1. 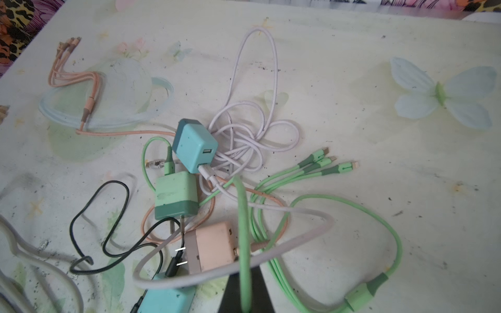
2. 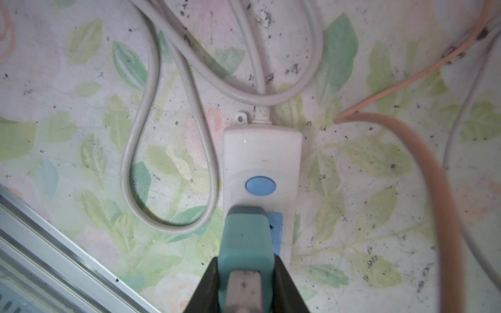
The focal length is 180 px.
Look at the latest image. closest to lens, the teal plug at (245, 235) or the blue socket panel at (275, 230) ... teal plug
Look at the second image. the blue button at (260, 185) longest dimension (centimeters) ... 2.0
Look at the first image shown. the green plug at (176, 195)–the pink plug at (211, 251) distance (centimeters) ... 6.5
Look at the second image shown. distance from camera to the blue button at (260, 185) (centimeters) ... 11.3
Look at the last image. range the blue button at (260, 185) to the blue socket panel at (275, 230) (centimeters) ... 3.3
